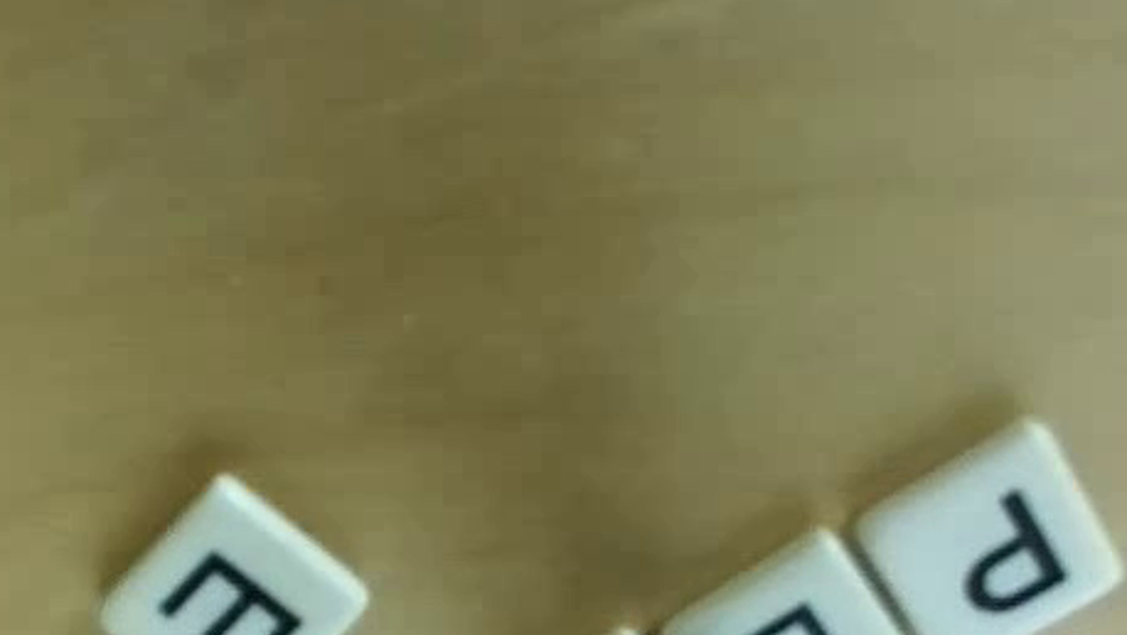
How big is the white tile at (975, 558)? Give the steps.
Physical span ≈ 1.9 cm
Edge pixels: (896, 604), (1086, 496)
Span in pixels = √((1086 - 896)² + (604 - 496)²) = 219 px
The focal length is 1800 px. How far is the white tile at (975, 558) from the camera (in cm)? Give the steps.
Depth = focal length · physical span / span in pixels = 1800 · 1.9 / 219 = 15.6 cm
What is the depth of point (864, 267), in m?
0.159
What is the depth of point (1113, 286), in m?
0.160
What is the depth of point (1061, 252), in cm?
15.9
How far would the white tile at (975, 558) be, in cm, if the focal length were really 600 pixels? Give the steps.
Depth = focal length · physical span / span in pixels = 600 · 1.9 / 219 = 5.2 cm
